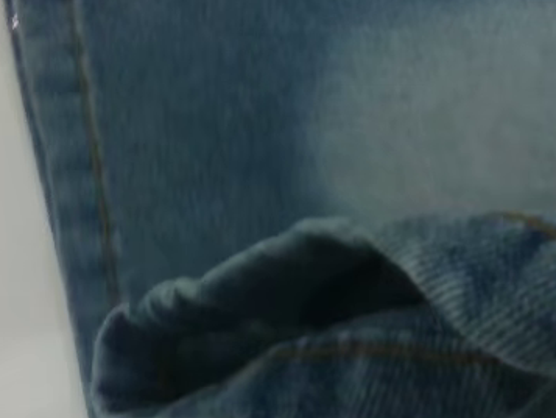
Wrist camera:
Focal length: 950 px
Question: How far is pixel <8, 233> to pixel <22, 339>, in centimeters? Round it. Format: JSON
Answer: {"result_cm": 3}

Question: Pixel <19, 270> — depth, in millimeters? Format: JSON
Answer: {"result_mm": 286}

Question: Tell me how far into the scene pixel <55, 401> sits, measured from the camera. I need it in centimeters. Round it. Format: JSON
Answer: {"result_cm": 27}

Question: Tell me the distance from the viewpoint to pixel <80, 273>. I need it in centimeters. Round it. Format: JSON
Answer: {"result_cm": 28}

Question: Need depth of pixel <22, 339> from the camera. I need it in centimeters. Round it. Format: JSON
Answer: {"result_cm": 28}

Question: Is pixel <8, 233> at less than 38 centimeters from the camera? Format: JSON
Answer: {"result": true}

